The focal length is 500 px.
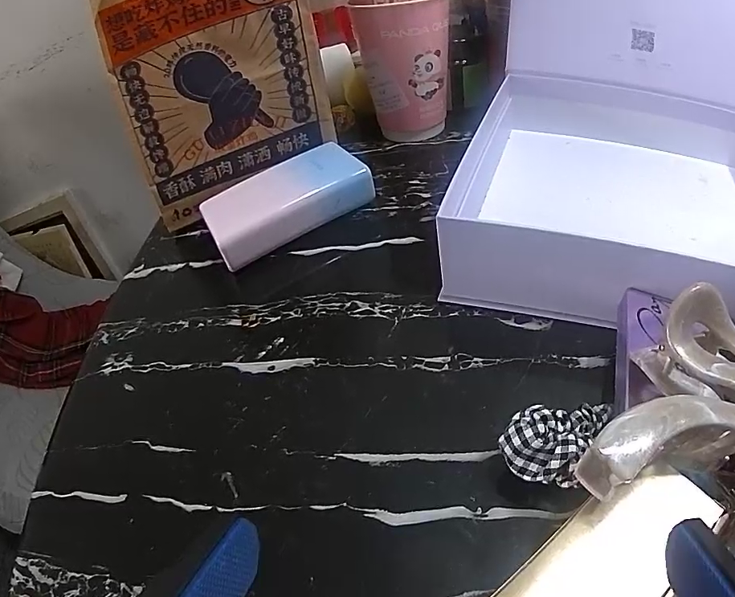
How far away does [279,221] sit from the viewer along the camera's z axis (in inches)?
13.02

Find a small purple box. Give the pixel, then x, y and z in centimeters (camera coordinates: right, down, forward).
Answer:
[636,330], at (12.3, 1.2, 20.2)

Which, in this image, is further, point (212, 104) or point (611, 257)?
point (212, 104)

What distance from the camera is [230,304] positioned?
12.57 inches

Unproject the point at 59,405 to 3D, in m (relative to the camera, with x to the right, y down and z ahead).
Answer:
(-0.526, 0.151, 0.697)

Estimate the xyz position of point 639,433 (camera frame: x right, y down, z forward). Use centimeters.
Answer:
(8.1, 3.9, 12.8)

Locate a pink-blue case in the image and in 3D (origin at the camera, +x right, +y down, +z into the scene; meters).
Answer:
(291, 206), at (-0.053, -0.064, 0.332)

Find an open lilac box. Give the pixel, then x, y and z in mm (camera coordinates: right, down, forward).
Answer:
(628, 250), at (121, -26, 209)

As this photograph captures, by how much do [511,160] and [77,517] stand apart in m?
0.394

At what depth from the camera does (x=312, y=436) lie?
0.236 meters

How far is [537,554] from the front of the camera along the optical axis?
0.140 metres

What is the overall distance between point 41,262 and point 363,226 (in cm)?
78.6

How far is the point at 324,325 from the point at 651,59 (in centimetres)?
33.4

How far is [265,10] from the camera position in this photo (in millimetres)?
310

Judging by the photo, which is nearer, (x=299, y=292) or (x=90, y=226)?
(x=299, y=292)

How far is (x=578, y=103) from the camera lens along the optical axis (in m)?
0.368

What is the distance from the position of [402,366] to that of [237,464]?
99 millimetres

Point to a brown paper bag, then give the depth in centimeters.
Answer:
(210, 65), 32.3 centimeters

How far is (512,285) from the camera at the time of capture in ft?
0.831

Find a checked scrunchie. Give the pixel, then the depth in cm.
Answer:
(544, 443), 17.5 cm

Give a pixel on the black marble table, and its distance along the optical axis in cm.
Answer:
(299,410), 24.9 cm

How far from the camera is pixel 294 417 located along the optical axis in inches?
9.68

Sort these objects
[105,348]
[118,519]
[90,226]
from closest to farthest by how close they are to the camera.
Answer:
[118,519]
[105,348]
[90,226]
